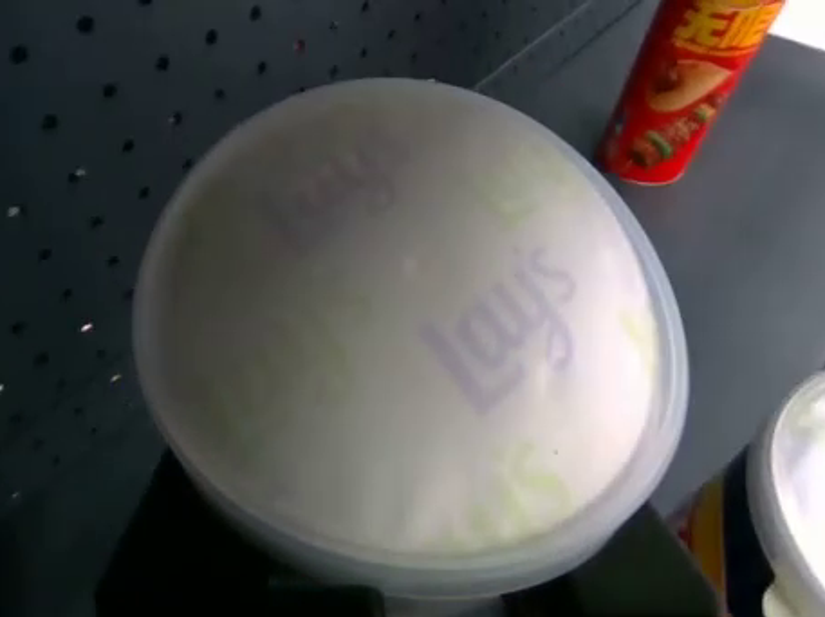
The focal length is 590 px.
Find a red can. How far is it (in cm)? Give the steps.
Location: (679, 91)
Opposite edges: (639, 52), (725, 103)
Size in pixels = √((725 − 639)² + (103 − 52)²) = 100 px
Real size ≈ 6.5 cm
Distance = focal length × real size ÷ size in pixels = 590 × 6.5 ÷ 100 = 38.4 cm
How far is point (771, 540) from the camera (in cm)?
10.0
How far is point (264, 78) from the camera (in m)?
0.28
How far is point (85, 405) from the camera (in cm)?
30.9
